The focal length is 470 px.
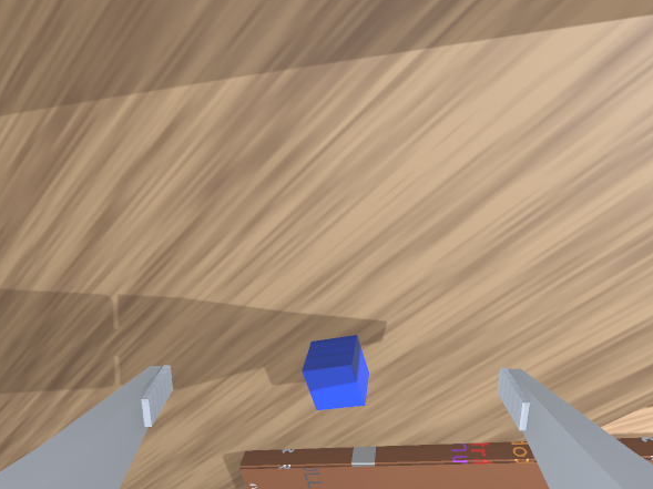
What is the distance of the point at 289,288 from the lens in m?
0.18

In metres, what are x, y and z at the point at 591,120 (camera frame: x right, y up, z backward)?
(0.078, 0.036, -0.138)

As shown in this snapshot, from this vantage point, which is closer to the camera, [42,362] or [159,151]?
[159,151]

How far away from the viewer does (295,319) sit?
18.6cm

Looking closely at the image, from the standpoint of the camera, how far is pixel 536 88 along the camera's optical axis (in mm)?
137

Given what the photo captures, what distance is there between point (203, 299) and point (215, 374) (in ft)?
0.12

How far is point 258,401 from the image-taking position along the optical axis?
0.682 feet

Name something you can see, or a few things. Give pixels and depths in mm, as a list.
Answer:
- block (336, 373): 169 mm

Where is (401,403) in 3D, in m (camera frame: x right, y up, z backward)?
(0.031, -0.066, -0.195)

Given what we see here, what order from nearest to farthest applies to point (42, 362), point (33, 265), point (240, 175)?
point (240, 175)
point (33, 265)
point (42, 362)

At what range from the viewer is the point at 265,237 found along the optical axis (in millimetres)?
173

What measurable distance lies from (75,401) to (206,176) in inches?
5.61

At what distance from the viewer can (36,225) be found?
0.19m

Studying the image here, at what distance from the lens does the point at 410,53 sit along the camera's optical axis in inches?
5.46

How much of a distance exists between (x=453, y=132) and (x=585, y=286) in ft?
0.23

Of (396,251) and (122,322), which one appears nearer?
(396,251)

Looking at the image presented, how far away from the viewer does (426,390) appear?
19.0 centimetres

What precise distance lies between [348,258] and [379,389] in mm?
61
